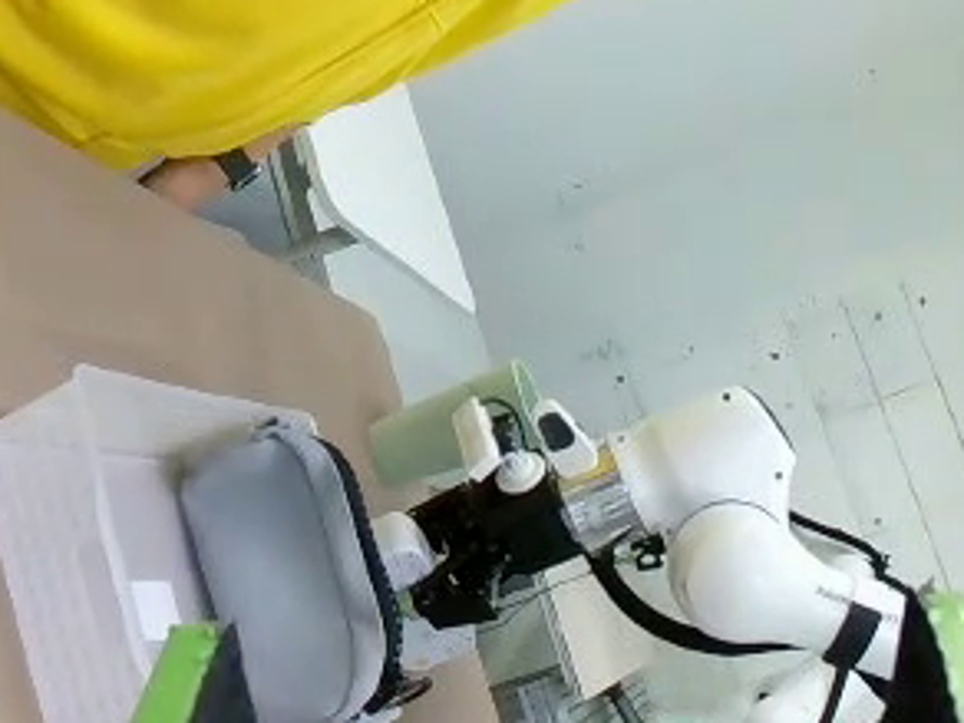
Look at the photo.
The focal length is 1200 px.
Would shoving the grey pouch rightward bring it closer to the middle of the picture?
Yes.
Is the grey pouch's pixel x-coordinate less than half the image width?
Yes.
